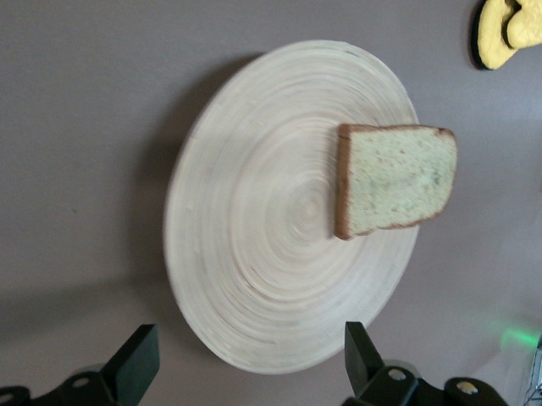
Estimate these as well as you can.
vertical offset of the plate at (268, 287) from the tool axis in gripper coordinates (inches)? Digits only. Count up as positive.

-1.0

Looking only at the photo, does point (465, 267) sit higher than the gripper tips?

yes

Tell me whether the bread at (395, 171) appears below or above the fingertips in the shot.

above

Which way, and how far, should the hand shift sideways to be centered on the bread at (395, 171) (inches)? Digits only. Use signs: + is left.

-5.3

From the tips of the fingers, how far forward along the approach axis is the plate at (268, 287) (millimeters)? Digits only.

143

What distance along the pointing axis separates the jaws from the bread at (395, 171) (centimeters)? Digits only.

17.8

